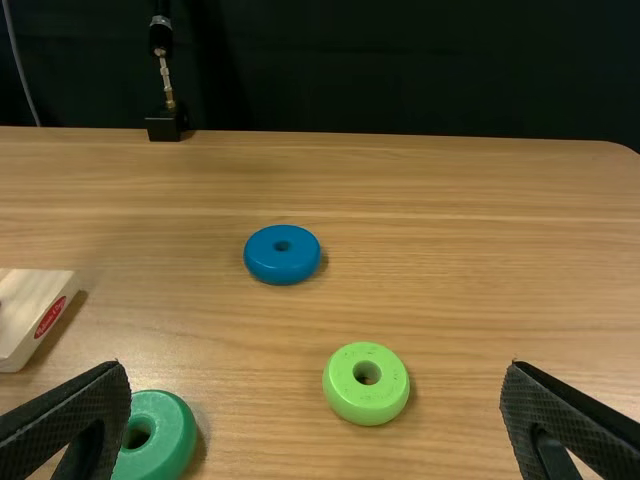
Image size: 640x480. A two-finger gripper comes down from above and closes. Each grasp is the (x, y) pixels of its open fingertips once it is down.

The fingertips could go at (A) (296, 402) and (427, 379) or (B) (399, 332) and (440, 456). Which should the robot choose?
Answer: A

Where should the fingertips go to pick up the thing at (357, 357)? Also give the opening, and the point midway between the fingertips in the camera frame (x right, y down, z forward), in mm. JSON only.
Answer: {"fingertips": [[307, 377], [424, 404]], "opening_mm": 75, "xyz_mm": [32, 94, 246]}

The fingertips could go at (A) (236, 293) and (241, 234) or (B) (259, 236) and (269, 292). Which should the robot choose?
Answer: B

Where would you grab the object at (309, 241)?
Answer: [[233, 261], [330, 257]]

